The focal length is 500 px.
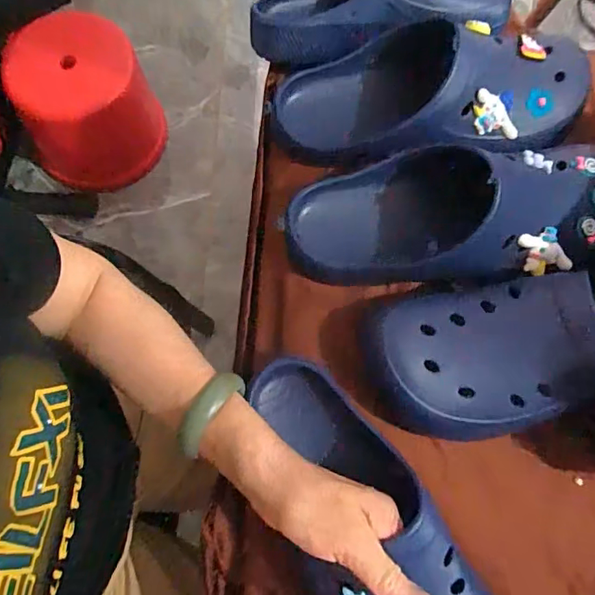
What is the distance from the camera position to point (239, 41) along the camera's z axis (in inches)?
48.42

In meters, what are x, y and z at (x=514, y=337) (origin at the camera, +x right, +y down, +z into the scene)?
(0.158, 0.028, 0.385)

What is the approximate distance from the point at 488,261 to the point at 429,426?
0.142 metres

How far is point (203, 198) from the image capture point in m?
1.097

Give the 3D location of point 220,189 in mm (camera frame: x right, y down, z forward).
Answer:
(-175, -246, 1103)

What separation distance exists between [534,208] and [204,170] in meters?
0.843

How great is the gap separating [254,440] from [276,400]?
0.258 ft

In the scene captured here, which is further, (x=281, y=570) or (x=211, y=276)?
(x=211, y=276)

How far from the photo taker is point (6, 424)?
265mm

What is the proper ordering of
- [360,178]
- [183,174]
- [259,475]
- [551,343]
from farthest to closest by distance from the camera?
[183,174]
[360,178]
[551,343]
[259,475]

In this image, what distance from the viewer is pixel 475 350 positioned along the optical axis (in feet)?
1.279

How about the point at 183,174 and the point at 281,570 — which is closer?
the point at 281,570

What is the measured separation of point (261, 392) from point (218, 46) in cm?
111.0

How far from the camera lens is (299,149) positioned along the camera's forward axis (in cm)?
47.5

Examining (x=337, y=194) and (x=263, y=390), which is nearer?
(x=263, y=390)

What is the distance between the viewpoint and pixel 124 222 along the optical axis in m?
1.081

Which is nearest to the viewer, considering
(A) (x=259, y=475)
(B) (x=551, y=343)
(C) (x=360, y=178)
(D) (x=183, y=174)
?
(A) (x=259, y=475)

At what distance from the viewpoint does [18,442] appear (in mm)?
265

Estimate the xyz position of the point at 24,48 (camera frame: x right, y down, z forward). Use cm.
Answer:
(-50.8, -46.4, 86.7)

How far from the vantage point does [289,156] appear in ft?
1.571

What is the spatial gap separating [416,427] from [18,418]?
0.952 feet

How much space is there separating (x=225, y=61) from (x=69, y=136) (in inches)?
17.37

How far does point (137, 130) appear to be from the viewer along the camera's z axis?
1055 mm
